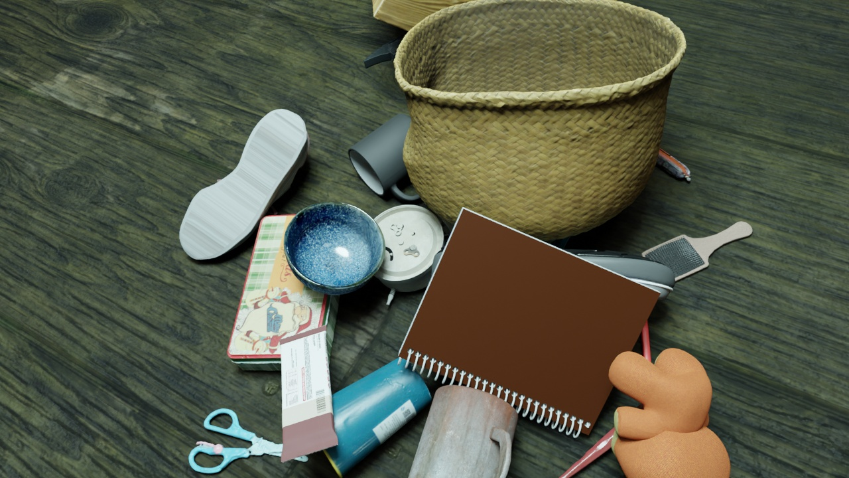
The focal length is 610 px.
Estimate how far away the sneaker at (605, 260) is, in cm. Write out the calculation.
Edge pixels: (433, 258), (649, 341)
Physical size parallel to the image plane ≈ 24.9 cm
Apparent size = √((649 − 433)² + (341 − 258)²) = 231 px
Distance from the camera = focal length × physical size ÷ apparent size = 610 × 24.9 ÷ 231 = 65.8 cm
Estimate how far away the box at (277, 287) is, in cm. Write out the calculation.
Edge pixels: (293, 215), (255, 370)
Physical size parallel to the image plane ≈ 19.7 cm
Apparent size = √((293 − 255)² + (370 − 215)²) = 160 px
Distance from the camera = focal length × physical size ÷ apparent size = 610 × 19.7 ÷ 160 = 75.1 cm
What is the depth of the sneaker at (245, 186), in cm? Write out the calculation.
Edge pixels: (303, 121), (187, 255)
Physical size parallel to the image plane ≈ 24.5 cm
Apparent size = √((303 − 187)² + (255 − 121)²) = 177 px
Distance from the camera = focal length × physical size ÷ apparent size = 610 × 24.5 ÷ 177 = 84.4 cm
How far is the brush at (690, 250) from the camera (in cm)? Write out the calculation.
Edge pixels: (663, 264), (751, 226)
Physical size parallel to the image plane ≈ 11.3 cm
Apparent size = √((751 − 663)² + (264 − 226)²) = 96 px
Distance from the camera = focal length × physical size ÷ apparent size = 610 × 11.3 ÷ 96 = 71.8 cm
